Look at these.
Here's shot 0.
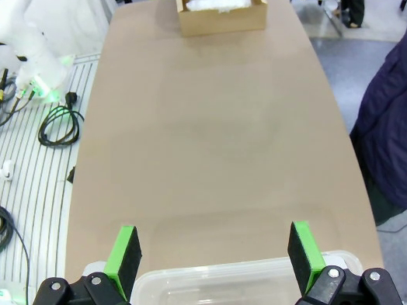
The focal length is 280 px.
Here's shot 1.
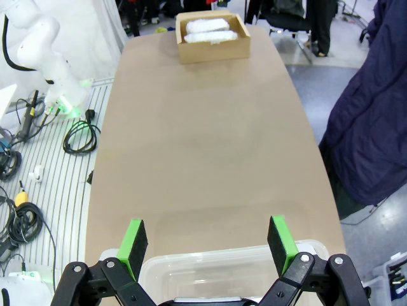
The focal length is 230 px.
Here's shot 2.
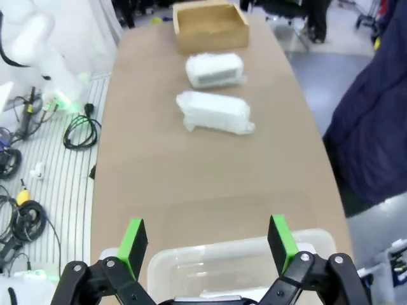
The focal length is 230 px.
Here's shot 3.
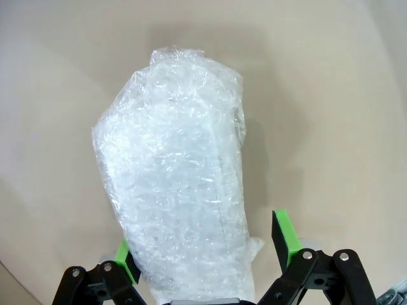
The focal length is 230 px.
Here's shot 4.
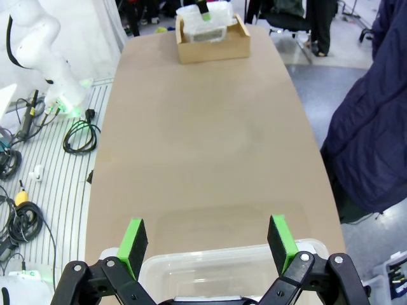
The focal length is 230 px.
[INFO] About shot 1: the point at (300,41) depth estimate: 90.4 inches
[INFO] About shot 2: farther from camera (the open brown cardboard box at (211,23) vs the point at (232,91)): The open brown cardboard box at (211,23)
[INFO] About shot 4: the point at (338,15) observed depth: 110.3 inches
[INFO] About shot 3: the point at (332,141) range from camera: 6.5 inches
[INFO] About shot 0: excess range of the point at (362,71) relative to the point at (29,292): 50.9 inches
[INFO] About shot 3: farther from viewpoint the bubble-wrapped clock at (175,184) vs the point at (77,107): The point at (77,107)
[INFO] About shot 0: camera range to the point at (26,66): 30.8 inches
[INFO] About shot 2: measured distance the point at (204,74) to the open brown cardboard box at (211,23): 15.1 inches
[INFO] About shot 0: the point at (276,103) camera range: 24.3 inches
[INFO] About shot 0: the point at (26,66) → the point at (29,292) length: 27.3 inches
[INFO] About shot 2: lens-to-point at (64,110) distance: 33.0 inches
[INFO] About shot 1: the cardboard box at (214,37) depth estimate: 27.8 inches
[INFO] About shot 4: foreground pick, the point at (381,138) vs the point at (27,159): The point at (381,138)
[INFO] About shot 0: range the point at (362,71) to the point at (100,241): 82.7 inches
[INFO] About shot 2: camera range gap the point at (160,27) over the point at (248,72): 6.4 inches
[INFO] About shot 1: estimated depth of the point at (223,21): 29.6 inches
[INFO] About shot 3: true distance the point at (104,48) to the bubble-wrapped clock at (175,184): 4.7 inches
